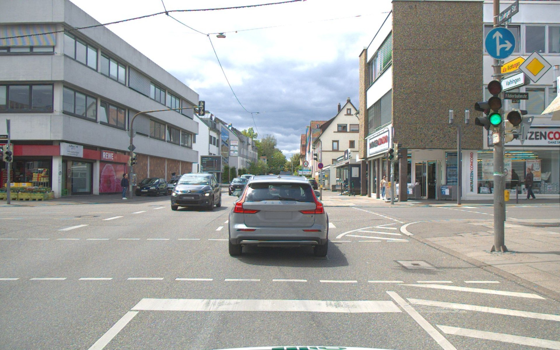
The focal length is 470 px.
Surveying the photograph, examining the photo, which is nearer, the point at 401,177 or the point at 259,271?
the point at 259,271

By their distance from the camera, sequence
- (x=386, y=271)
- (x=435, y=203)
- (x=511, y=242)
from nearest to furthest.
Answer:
(x=386, y=271), (x=511, y=242), (x=435, y=203)

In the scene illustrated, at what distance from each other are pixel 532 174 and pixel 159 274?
2437 centimetres

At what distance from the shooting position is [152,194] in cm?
3750

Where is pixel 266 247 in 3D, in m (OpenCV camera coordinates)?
(-0.30, 1.22, 8.00)

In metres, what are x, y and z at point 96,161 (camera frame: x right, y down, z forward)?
(-14.22, -0.78, 35.54)

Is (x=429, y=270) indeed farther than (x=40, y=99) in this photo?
No

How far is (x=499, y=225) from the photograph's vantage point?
12.7 m

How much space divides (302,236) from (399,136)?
64.7 ft

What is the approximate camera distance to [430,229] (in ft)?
40.9

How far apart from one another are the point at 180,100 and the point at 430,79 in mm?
37092

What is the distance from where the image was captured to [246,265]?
794 centimetres

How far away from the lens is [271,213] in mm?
7849

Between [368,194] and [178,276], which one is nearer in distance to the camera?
[178,276]

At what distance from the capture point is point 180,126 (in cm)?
5480

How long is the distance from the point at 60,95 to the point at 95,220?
59.0ft

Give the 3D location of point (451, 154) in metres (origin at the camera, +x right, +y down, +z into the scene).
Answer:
(9.74, -0.97, 27.41)

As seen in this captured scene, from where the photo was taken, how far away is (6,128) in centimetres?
3034

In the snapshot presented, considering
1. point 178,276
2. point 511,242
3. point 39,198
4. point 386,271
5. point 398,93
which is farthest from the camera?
point 39,198

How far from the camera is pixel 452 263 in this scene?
322 inches

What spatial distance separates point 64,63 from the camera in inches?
1187

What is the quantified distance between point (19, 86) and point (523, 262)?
106 ft

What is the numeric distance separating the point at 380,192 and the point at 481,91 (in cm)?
998
